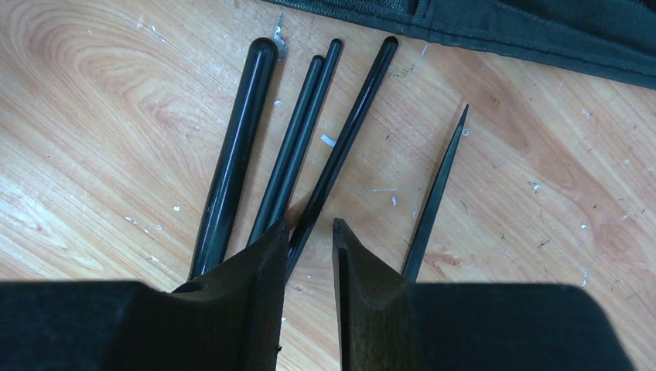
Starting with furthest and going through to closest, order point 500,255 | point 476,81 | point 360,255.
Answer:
point 500,255 → point 476,81 → point 360,255

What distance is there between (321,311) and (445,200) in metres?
0.08

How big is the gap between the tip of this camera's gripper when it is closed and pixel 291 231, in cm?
1.1

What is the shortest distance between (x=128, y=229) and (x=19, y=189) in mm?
54

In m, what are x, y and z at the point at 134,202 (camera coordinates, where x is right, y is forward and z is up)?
(-0.090, 0.155, -0.009)

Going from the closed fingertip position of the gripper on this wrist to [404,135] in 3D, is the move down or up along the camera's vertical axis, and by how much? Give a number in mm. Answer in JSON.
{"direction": "up", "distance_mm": 39}

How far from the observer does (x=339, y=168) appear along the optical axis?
0.456 feet

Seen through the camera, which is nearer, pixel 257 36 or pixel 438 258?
pixel 257 36

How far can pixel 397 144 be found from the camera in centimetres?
13.6

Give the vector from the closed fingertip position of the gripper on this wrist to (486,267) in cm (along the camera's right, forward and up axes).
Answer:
(8.1, 0.4, -1.9)

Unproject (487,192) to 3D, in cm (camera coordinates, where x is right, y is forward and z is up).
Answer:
(6.9, 14.0, -0.4)

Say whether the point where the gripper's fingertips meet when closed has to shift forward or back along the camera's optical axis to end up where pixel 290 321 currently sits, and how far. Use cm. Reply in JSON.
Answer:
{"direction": "forward", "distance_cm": 2.4}

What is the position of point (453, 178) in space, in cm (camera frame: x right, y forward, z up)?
(5.4, 13.9, 0.2)

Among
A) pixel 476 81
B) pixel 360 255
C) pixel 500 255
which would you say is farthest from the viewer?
pixel 500 255

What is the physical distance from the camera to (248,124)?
13.0cm

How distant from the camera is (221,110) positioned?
13.6 centimetres

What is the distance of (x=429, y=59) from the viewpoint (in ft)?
0.40

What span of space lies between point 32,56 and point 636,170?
249mm

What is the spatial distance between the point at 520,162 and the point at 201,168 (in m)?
0.14

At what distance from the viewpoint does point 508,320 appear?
31 mm

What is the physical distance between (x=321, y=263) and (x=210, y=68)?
99mm

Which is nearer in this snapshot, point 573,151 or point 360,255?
point 360,255

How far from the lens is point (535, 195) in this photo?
0.457ft

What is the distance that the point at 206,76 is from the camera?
132 millimetres

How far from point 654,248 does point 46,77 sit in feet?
0.88

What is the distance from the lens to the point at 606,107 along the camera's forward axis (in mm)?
125
